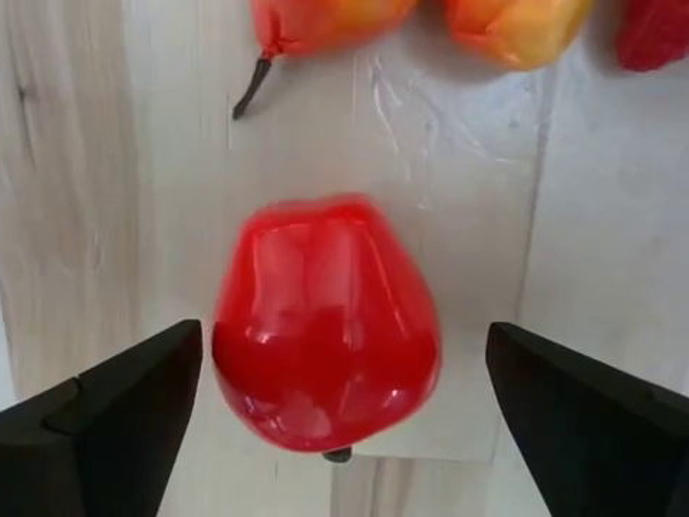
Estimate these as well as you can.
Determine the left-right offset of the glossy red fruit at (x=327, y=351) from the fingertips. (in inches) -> left 0.2 inches
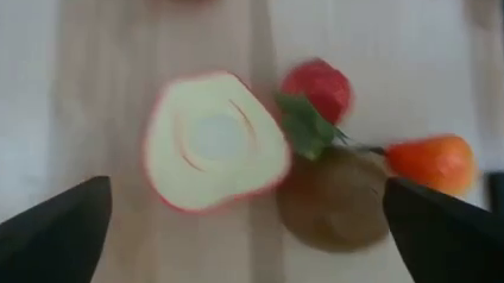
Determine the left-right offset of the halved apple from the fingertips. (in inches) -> left 0.5 inches
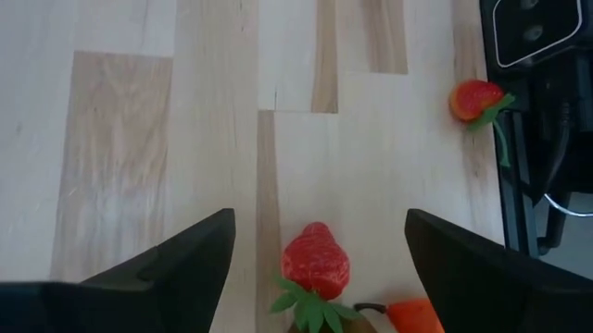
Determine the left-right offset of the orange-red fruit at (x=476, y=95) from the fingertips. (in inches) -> right 3.4 inches
